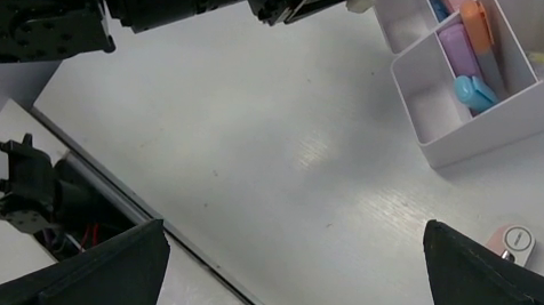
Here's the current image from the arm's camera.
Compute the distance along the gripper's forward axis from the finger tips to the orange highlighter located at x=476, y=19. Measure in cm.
24.5 centimetres
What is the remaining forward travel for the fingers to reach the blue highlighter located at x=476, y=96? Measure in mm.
187 millimetres
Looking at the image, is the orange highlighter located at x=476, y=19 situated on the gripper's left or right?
right
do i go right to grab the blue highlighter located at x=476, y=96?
yes
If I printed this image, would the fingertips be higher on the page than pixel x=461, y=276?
yes
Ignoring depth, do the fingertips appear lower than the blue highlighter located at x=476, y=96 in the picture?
yes
